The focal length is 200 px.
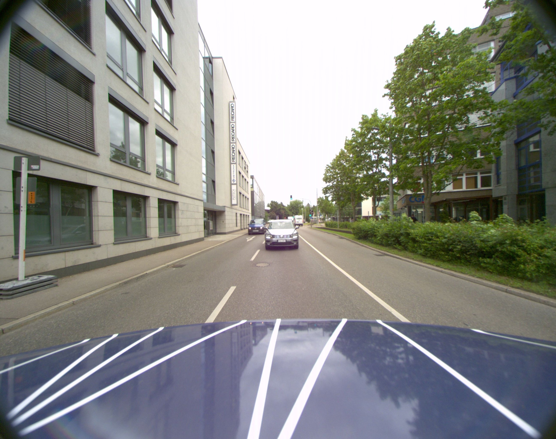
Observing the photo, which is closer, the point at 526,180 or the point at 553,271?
the point at 553,271

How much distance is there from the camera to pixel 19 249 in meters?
4.25

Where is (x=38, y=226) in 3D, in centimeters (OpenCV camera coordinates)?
(-640, 13, 518)

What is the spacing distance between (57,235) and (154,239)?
160 inches

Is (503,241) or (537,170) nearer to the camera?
(503,241)

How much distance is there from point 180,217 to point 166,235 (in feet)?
5.09

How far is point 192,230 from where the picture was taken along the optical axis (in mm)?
13784

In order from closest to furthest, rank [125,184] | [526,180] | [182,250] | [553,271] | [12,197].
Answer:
[553,271], [12,197], [125,184], [182,250], [526,180]

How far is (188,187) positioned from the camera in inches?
525

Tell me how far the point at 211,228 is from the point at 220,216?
374 cm

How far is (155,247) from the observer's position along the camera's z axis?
380 inches

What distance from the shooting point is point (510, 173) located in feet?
47.0

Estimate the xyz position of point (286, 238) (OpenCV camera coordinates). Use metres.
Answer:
(0.38, 0.85, 10.04)

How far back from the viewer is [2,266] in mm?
4335

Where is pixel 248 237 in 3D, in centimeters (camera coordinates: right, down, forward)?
(-315, 163, 2027)

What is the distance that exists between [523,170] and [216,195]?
26.0m

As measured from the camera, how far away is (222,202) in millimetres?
22735

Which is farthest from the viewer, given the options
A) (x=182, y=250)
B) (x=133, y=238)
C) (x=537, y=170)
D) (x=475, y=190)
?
(x=475, y=190)

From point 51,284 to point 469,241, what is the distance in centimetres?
1111

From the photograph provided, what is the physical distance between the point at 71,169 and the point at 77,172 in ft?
0.45

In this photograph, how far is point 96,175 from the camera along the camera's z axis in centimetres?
665

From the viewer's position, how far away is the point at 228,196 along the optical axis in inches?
954
